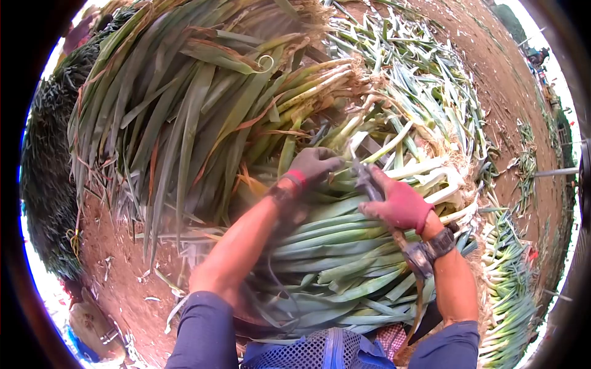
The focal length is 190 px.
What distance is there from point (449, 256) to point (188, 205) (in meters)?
0.516

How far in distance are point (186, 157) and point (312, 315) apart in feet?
1.257

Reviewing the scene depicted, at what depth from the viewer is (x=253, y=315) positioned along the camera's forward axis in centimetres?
27.6

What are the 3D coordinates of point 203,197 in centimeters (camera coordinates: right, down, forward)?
(-23.2, 2.4, 37.0)

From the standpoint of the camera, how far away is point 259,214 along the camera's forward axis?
0.298 metres

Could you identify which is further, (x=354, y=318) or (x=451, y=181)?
(x=451, y=181)

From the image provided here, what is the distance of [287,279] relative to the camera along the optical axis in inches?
14.26

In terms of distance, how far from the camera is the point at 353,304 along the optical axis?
0.332 m

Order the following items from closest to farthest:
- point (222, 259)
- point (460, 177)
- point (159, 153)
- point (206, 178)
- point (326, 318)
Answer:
1. point (222, 259)
2. point (159, 153)
3. point (326, 318)
4. point (206, 178)
5. point (460, 177)

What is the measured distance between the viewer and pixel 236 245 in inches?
9.93

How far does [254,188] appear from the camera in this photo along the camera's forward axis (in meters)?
0.389

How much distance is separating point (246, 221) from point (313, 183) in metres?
0.144

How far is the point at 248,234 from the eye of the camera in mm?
270

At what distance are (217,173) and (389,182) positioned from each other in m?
0.343

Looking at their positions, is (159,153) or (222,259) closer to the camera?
(222,259)

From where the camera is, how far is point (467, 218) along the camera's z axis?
0.421m

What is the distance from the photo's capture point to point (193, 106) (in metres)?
0.275

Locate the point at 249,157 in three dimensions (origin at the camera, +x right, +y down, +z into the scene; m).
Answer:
(-0.136, -0.068, 0.416)

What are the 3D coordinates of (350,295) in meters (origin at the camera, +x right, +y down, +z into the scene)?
(0.083, 0.214, 0.321)

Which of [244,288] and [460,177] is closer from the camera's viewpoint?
[244,288]

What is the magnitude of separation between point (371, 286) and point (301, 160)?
11.63 inches

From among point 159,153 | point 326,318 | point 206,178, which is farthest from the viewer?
point 206,178

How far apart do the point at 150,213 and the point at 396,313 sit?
57.0 cm
